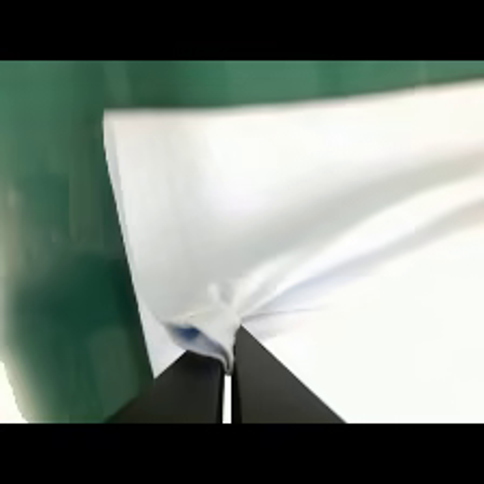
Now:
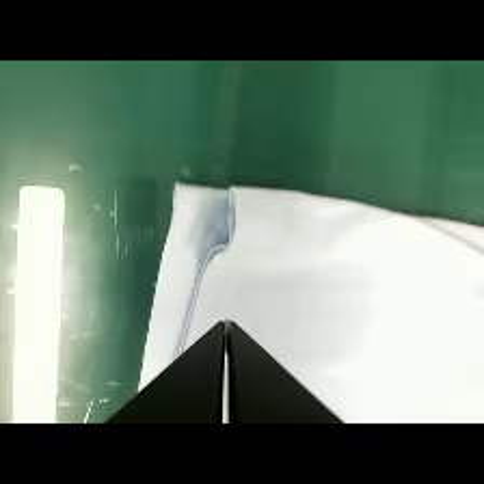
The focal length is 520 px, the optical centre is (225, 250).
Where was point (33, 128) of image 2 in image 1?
out of view
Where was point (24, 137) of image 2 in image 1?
out of view
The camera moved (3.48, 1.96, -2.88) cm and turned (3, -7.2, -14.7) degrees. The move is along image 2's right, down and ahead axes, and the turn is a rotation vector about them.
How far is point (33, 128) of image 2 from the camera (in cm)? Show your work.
Same point in image 1: out of view, so can't triangulate
Depth ~ 26.2 cm
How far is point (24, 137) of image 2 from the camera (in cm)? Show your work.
Same point in image 1: out of view, so can't triangulate
Depth ~ 26.2 cm
